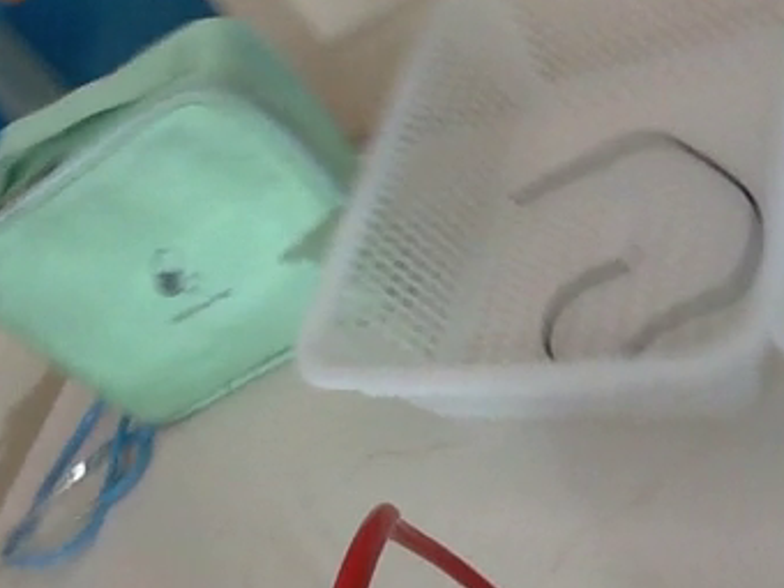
I need the white perforated basket at (529, 210) at the mint-green pouch. Do I move it left or right in the picture?
left
Is the width of the mint-green pouch small enough for fingers that open to 25 inches? (Y/N)
Y
